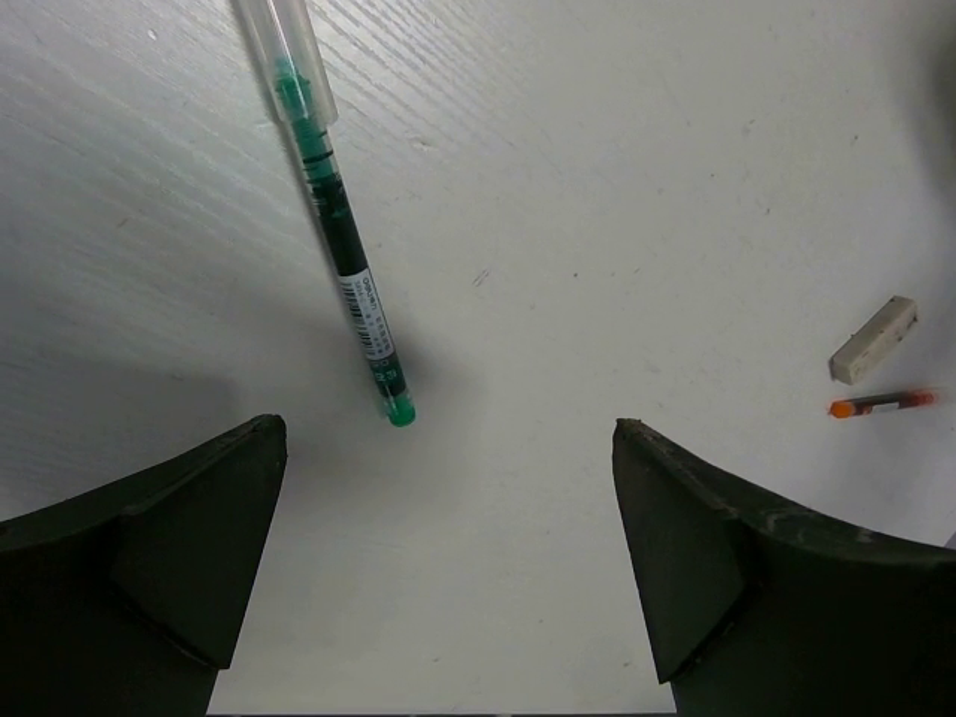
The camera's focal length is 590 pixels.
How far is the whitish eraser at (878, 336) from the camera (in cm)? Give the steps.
Physical size ~ 5.8 cm
Opposite edges: (835, 379), (914, 302)
Apparent size = sqrt((914 - 835)**2 + (379 - 302)**2) = 110 px
Depth = focal length * physical size / apparent size = 590 * 5.8 / 110 = 31.1 cm
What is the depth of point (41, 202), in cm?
13.6
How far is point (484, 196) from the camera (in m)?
0.186
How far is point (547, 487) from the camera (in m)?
0.262
